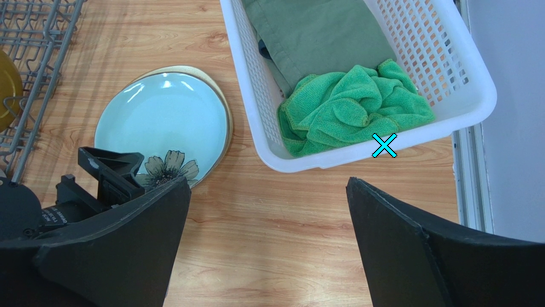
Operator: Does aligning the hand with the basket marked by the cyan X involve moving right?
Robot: Yes.
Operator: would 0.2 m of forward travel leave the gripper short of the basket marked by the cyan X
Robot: No.
